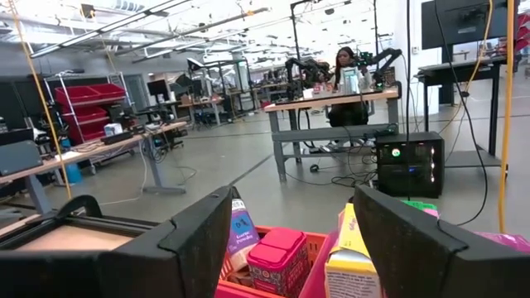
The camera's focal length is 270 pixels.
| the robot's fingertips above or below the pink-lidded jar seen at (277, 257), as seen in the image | above |
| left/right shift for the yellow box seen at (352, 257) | 51 mm right |
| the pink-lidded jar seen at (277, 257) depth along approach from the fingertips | 120 mm |
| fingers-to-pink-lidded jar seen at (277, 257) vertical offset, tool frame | 141 mm down |
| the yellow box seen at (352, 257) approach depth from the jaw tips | 55 mm |
